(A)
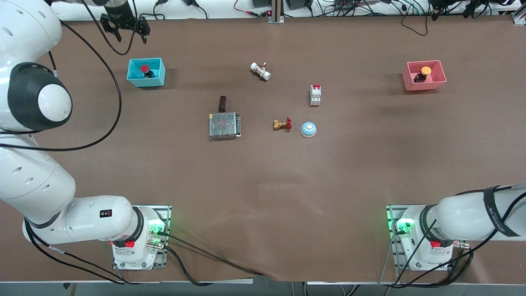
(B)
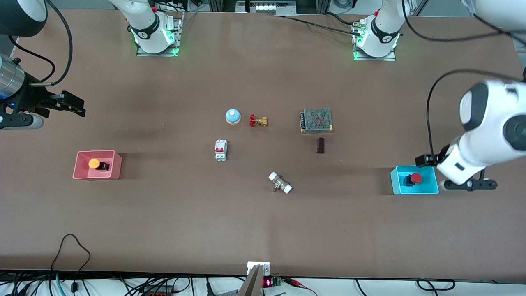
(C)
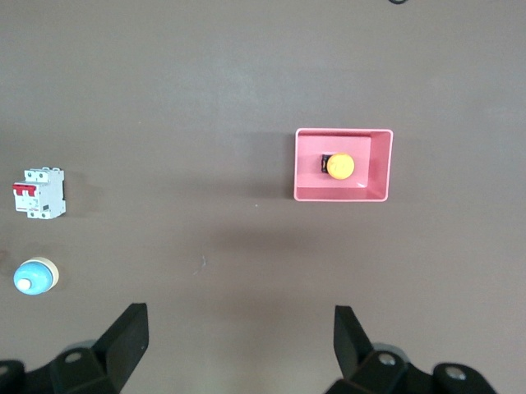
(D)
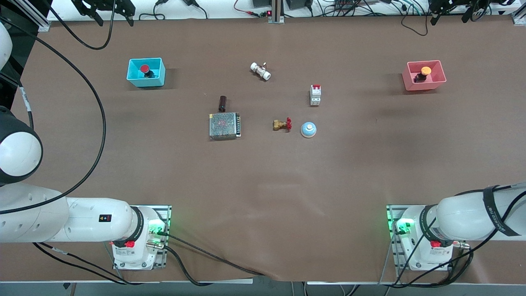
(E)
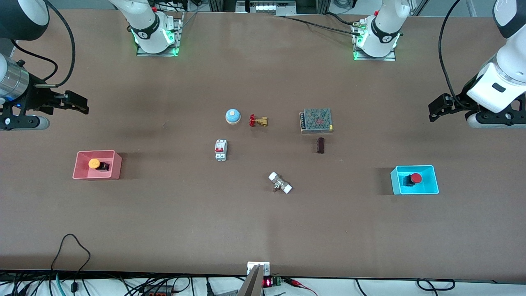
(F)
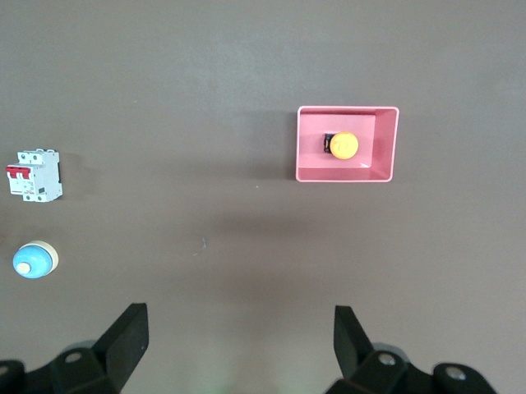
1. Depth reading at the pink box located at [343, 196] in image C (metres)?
approx. 0.511 m
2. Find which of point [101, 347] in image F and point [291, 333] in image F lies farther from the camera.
point [291, 333] in image F
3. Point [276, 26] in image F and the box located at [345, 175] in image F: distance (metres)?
approx. 0.252 m
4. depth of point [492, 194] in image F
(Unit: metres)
approx. 0.557 m
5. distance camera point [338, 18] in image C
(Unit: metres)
approx. 0.497 m
